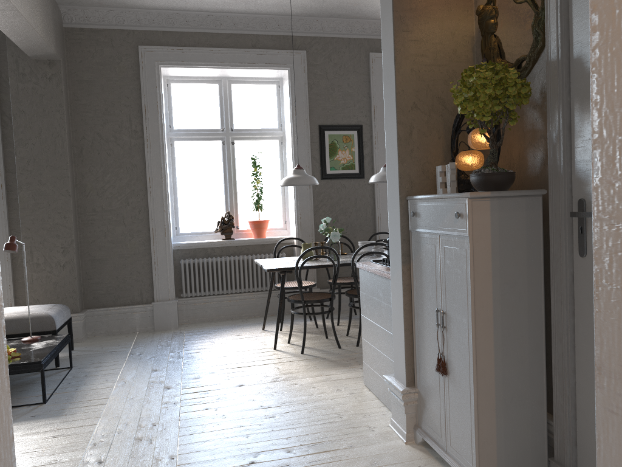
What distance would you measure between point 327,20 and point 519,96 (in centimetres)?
407

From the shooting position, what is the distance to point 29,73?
16.9ft

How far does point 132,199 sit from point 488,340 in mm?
4446

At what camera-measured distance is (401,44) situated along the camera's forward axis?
2.74 m

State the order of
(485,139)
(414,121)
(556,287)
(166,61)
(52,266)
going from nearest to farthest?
(556,287), (485,139), (414,121), (52,266), (166,61)

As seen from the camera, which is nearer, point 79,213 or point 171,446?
point 171,446

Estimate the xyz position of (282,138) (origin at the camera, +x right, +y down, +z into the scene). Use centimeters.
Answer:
(-62, -113, 639)

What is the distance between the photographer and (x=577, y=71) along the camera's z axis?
208 cm

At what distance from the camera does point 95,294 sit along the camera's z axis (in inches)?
219

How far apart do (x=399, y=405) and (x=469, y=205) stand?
1278mm

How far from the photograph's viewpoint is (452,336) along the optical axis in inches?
94.0

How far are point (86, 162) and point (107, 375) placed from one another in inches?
92.7

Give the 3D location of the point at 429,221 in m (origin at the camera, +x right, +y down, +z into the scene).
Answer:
(0.45, -0.06, 2.53)

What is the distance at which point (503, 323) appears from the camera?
223 cm

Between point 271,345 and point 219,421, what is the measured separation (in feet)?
5.55

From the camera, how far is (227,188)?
625cm

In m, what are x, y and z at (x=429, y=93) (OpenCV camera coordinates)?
(0.49, -0.72, 2.79)

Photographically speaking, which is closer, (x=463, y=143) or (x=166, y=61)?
(x=463, y=143)

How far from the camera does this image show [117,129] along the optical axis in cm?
555

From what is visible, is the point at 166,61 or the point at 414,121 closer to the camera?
the point at 414,121

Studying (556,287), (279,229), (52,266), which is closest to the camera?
(556,287)

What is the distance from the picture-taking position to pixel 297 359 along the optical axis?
4.43 m

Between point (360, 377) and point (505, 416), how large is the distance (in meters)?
1.77
